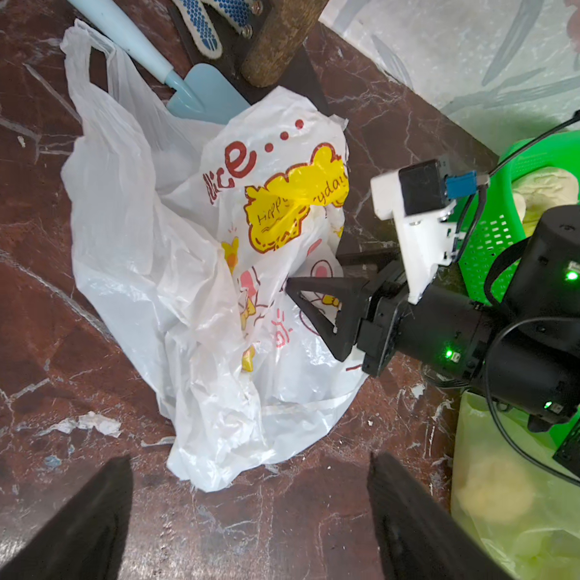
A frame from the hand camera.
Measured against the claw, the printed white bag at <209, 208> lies left.
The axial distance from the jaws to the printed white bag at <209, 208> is 17.4 centimeters.
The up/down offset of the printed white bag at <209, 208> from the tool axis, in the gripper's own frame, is 2.9 centimeters up.
